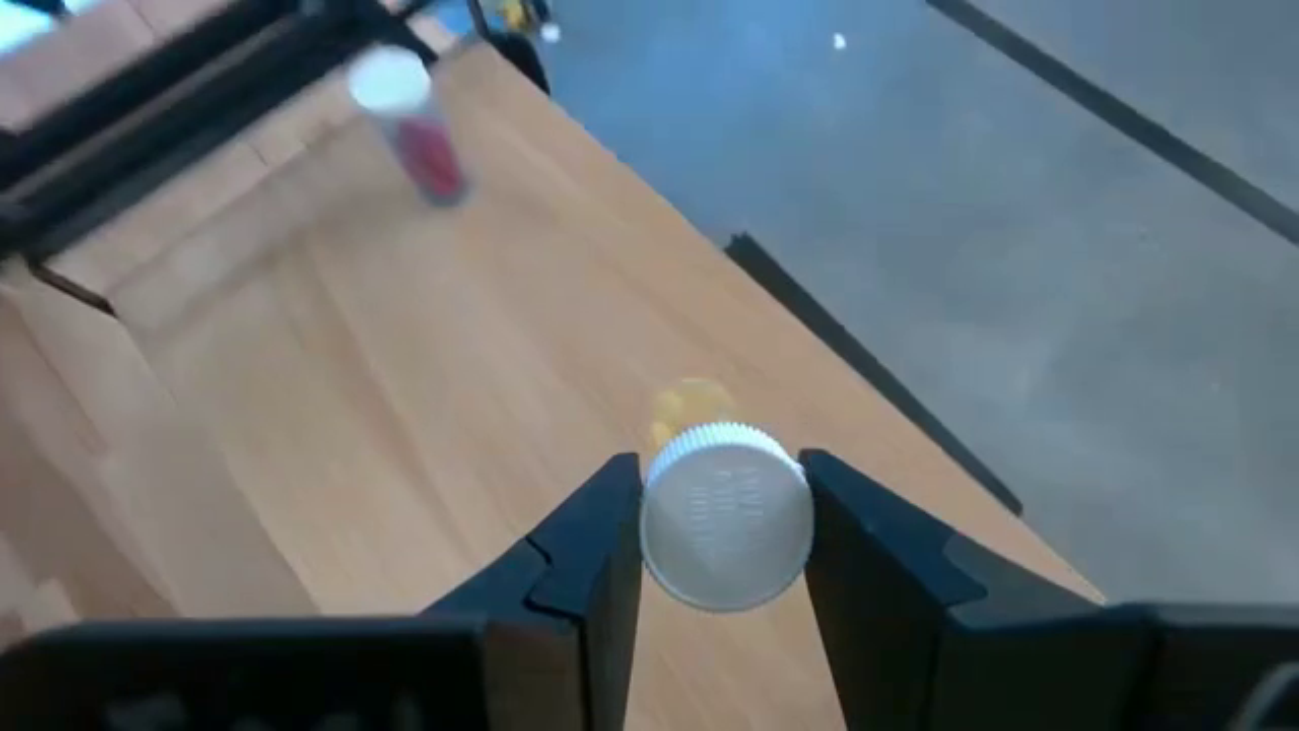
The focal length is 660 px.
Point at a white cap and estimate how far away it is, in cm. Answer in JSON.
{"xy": [727, 496], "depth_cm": 9.3}
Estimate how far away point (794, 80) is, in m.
1.521
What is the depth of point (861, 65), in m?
1.533
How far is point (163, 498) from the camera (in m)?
0.386
